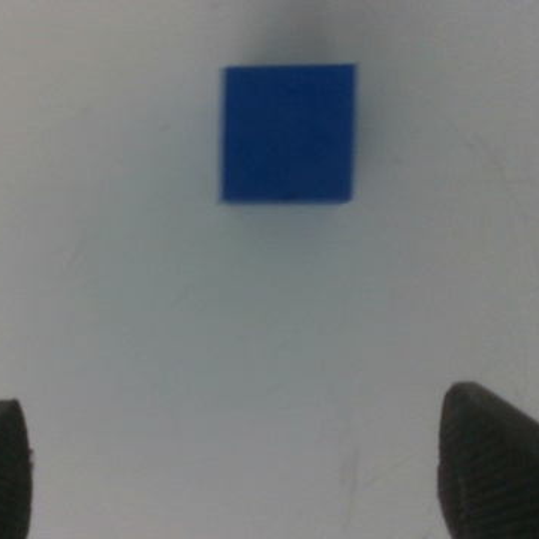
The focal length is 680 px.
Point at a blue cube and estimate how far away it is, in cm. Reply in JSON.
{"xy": [289, 102], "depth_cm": 24.9}
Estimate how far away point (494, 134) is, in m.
0.293
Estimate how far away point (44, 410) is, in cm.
31.8
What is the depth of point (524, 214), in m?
0.293
